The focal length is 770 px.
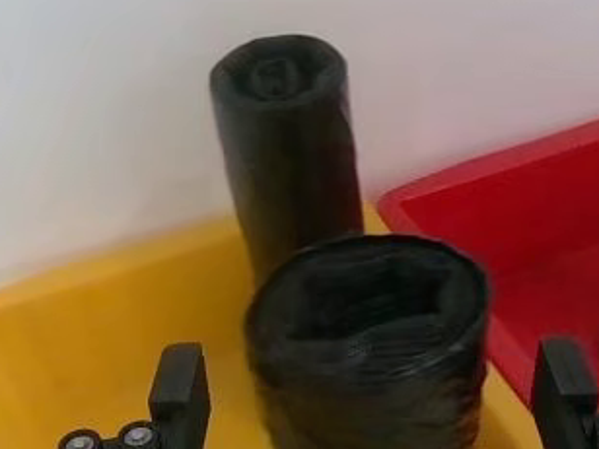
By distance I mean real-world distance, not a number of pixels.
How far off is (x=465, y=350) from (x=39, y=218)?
0.801 feet

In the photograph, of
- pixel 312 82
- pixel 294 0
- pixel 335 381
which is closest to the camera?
pixel 335 381

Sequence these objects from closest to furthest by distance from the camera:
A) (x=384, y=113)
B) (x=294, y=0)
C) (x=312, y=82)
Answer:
(x=312, y=82) → (x=294, y=0) → (x=384, y=113)

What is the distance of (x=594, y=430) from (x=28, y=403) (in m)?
0.267

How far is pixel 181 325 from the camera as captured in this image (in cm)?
35.6

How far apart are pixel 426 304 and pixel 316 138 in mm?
90

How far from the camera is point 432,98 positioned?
1.181 feet

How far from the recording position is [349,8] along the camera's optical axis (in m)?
0.324

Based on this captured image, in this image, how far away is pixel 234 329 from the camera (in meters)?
0.366

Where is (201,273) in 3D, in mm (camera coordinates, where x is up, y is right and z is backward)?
(-22, -44, -347)

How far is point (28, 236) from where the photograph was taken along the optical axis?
337 millimetres

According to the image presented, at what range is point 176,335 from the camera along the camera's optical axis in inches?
14.08

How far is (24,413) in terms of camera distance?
0.337 meters

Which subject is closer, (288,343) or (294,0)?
(288,343)

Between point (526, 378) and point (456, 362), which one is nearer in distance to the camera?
point (456, 362)

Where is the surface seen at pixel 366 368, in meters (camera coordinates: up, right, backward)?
(-0.026, 0.012, -0.135)

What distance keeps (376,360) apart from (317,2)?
21.5 centimetres

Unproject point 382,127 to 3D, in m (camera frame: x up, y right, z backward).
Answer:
(0.045, 0.039, -0.360)

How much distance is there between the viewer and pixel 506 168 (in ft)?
1.196

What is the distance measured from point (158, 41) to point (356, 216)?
0.362ft

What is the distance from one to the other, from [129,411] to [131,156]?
0.385 feet

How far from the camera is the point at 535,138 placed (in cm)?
39.2

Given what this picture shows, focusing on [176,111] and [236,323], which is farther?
[236,323]
